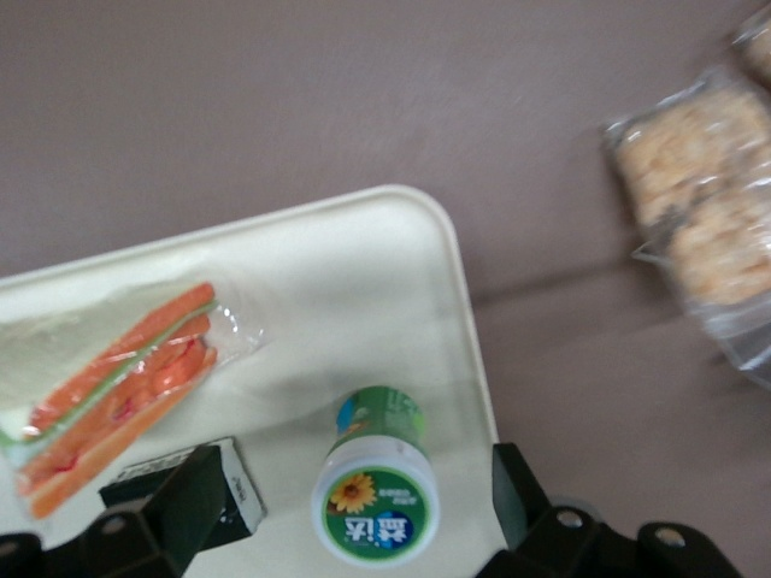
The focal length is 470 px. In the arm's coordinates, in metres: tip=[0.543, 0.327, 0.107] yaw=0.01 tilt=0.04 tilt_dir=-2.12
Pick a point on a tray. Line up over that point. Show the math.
Tray: at (352, 283)
Going straight down, the gripper lands at: (379, 349)
Offset right in the picture: about -0.015 m
Offset up in the picture: about 0.039 m
Picture right, in the arm's axes = (cos(yaw), sin(yaw)) = (cos(0.01), sin(0.01)) = (1.000, 0.010)
Picture up, in the arm's axes = (-sin(yaw), cos(yaw)) = (-0.010, 1.000)
Move = offset right * picture right + offset up * picture up = -0.015 * (1.000, 0.010) + 0.039 * (-0.010, 1.000) = (-0.015, 0.039) m
Target = tip + move = (0.543, 0.327) + (-0.015, 0.039) = (0.528, 0.366) m
Distance to move = sqrt((-0.015)^2 + 0.039^2) = 0.042 m
Already lined up (within 0.02 m)? 0.042 >= 0.02, so no
